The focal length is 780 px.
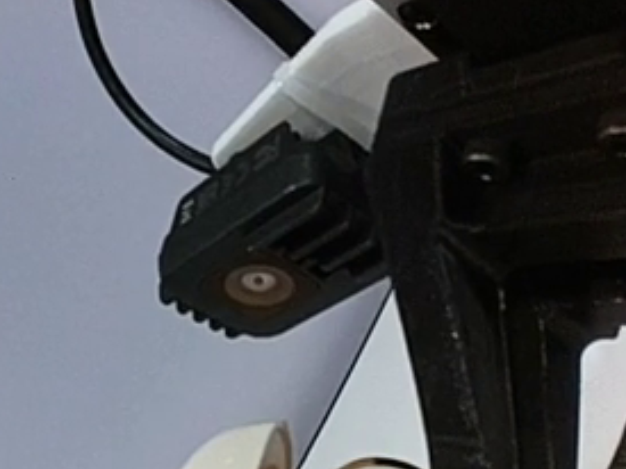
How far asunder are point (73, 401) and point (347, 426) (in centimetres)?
22.9

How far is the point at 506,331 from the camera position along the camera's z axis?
0.112m

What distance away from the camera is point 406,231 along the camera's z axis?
0.113 m

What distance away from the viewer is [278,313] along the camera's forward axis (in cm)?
18.0

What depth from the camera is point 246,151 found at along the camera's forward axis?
0.166m

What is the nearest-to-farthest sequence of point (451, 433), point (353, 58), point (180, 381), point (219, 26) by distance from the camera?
point (451, 433), point (353, 58), point (180, 381), point (219, 26)

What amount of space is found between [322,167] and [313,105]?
0.014 metres

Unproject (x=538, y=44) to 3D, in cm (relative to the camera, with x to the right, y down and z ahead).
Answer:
(3.3, -2.6, 10.6)

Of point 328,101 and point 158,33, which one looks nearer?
point 328,101

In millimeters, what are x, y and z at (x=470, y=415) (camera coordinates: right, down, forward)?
(22, 24, 102)

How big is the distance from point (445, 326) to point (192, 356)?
1.940ft

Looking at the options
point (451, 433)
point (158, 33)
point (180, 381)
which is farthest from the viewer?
point (158, 33)

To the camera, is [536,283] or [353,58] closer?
[536,283]

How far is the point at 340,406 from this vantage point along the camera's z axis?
68.5 centimetres

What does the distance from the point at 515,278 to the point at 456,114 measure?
25 mm

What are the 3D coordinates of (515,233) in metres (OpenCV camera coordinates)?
(0.028, 0.000, 0.106)

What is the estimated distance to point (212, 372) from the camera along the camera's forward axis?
68.4 centimetres

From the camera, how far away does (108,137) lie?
699 millimetres

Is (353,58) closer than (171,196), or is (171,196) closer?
(353,58)

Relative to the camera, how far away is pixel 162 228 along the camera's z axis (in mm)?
700

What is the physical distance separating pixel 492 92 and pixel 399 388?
538mm

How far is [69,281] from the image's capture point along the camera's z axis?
2.078 ft

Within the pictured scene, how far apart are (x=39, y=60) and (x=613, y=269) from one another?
668mm
